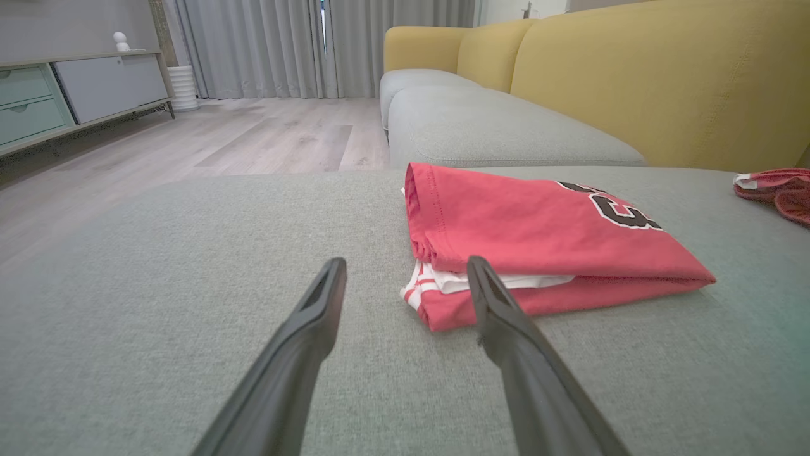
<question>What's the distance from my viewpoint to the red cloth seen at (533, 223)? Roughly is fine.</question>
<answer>About 24 cm</answer>
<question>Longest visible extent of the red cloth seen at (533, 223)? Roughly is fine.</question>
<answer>About 22 cm</answer>
